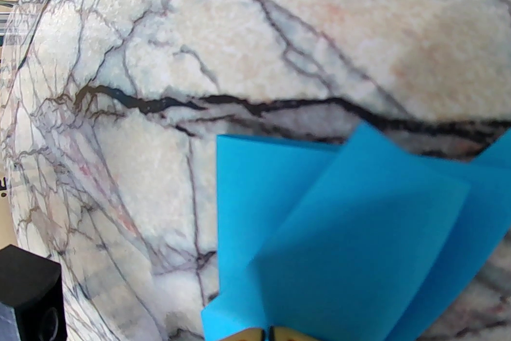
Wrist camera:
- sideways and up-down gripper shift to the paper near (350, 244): 0.01 m right; 0.04 m up
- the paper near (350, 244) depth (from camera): 0.07 m
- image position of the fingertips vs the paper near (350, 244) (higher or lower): lower
